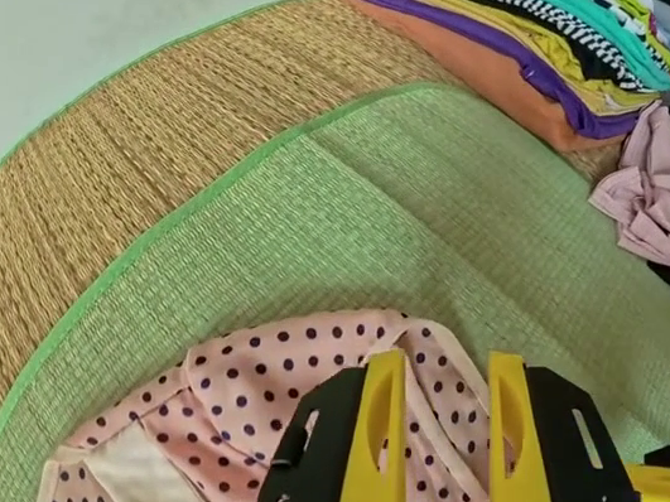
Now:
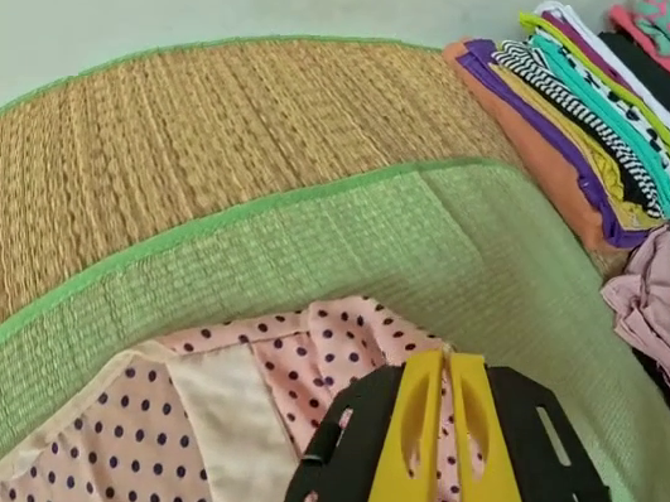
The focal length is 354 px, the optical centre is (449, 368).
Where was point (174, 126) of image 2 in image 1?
[48, 207]
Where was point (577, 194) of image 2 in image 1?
[525, 89]
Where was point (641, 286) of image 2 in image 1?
[643, 181]
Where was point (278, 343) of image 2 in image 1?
[163, 410]
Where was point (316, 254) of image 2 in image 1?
[195, 282]
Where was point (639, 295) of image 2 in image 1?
[641, 193]
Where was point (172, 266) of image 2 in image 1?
[69, 357]
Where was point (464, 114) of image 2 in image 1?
[369, 45]
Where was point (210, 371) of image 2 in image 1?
[116, 458]
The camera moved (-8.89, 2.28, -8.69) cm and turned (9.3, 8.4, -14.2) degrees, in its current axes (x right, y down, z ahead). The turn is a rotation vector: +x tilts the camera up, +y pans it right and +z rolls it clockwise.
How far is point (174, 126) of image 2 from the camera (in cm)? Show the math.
In image 1: (48, 207)
Lens distortion: too large to triangulate
Estimated depth: about 24.2 cm
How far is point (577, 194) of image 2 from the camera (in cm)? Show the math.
In image 1: (525, 89)
Lens distortion: too large to triangulate
Estimated depth: about 48.3 cm
